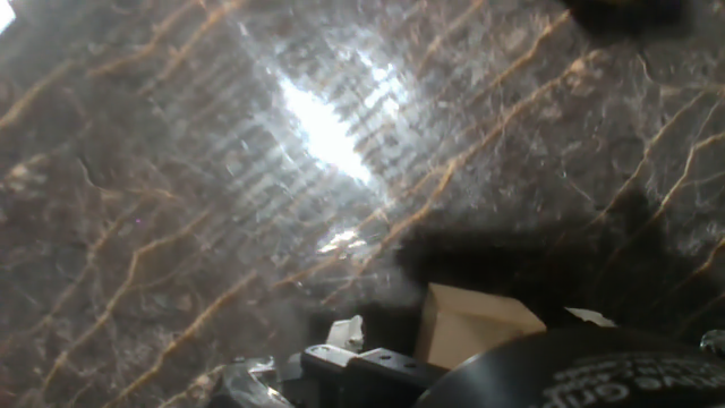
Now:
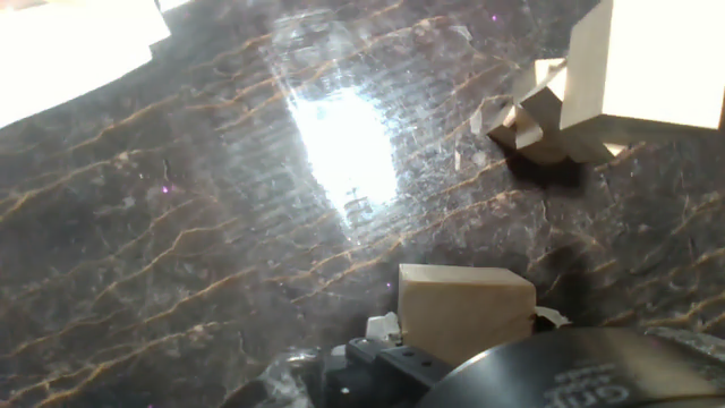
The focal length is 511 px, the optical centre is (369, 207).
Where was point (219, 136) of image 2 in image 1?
[146, 101]
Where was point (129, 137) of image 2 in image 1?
[21, 141]
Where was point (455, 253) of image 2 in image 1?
[531, 166]
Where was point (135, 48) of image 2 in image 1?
out of view
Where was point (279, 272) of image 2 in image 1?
[292, 268]
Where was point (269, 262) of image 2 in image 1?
[272, 258]
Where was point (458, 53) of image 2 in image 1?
out of view
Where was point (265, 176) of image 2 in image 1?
[231, 140]
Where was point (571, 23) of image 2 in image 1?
out of view
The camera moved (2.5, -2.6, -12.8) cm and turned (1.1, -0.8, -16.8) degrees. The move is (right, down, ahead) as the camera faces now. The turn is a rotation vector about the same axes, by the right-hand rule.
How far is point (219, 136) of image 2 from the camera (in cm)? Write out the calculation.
In image 1: (146, 101)
Lens distortion: small
With the camera's turn undone = (146, 101) rotated by (-1.1, 0.8, 16.8) degrees = (194, 53)
Parallax in y = 53 - 136 = -83 px
Pixels from centre = 53 - 207 = -154 px
Depth = (focal length × move down - pixels from centre × move ahead) / parallax = (511 × (-2.6) - (-154) × (-12.8)) / (-83) = (-1328.6 - 1971.2) / (-83) = -3299.8 / (-83) = 39.8 cm
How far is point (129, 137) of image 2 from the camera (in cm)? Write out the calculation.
In image 1: (21, 141)
Lens distortion: small
With the camera's turn undone = (21, 141) rotated by (-1.1, 0.8, 16.8) degrees = (65, 56)
Parallax in y = 56 - 137 = -81 px
Pixels from centre = 56 - 207 = -151 px
Depth = (focal length × move down - pixels from centre × move ahead) / parallax = (511 × (-2.6) - (-151) × (-12.8)) / (-81) = (-1328.6 - 1932.8) / (-81) = -3261.4 / (-81) = 40.3 cm
